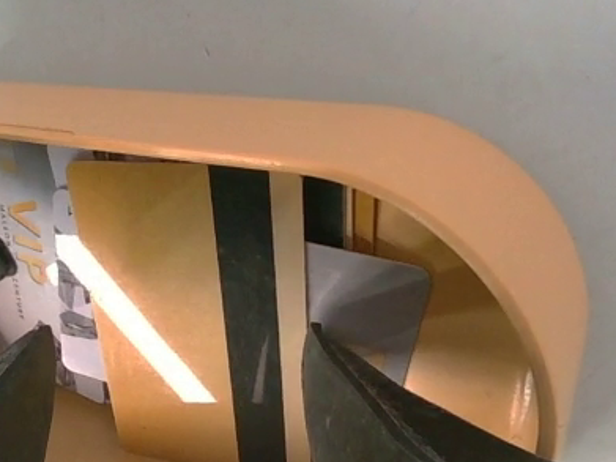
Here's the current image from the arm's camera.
the spot at (181, 376) camera distance: 16.1cm.
the spot at (432, 450) depth value: 8.6cm.
farther from viewpoint the spot at (364, 104) vs the spot at (145, 401): The spot at (145, 401).
camera-to-spot at (533, 19) distance: 12.0cm.
